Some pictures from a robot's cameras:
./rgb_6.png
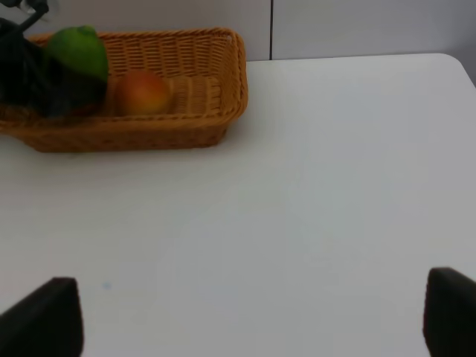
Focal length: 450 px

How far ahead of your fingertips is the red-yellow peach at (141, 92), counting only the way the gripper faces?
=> around 41.2 cm
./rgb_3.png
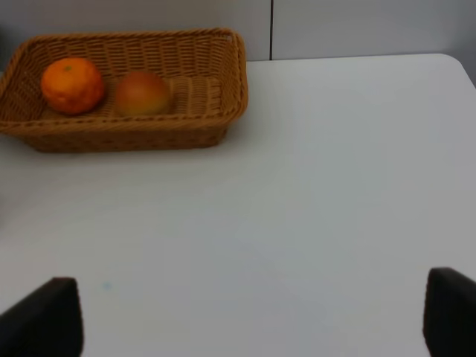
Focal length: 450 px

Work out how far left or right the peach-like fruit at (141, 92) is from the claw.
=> 11.1 cm left
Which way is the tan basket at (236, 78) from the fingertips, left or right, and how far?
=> 0.3 cm left
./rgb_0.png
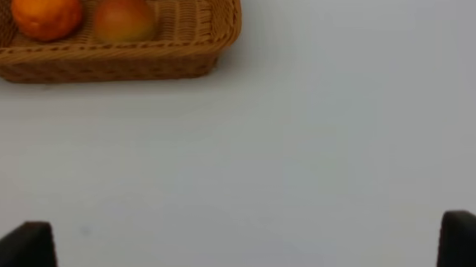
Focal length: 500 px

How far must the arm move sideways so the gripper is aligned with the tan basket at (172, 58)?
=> 5.7 cm left
